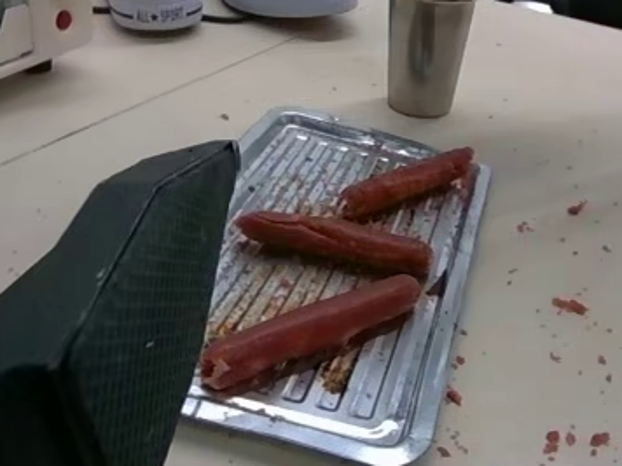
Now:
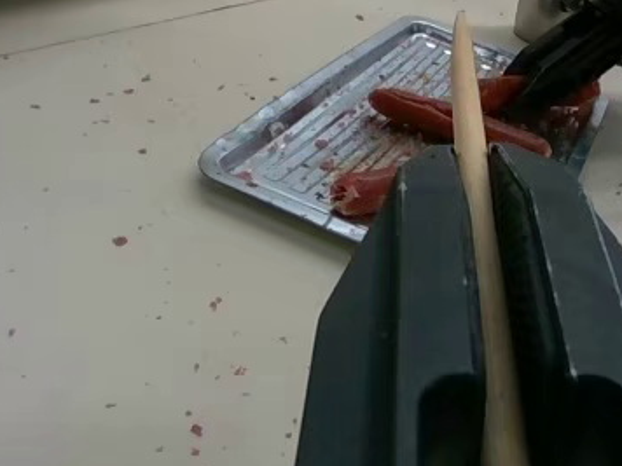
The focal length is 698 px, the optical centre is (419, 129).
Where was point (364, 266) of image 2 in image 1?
on the gripper
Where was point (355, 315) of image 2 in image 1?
on the gripper
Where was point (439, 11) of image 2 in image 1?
[308, 94]
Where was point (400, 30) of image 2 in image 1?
[268, 126]
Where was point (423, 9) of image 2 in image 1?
[291, 96]
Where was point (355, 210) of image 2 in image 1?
[227, 382]
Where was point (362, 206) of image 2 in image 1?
[234, 378]
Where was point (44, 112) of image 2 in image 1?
out of view
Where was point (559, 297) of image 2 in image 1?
on the gripper
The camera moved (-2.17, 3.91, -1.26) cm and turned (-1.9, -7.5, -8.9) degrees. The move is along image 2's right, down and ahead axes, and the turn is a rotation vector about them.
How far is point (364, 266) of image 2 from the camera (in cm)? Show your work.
Match in image 1: it moves with the camera, so can't triangulate
Depth by eye ≈ 7.3 cm
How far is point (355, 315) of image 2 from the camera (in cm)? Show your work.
Match in image 1: it moves with the camera, so can't triangulate
Depth by eye ≈ 6.8 cm
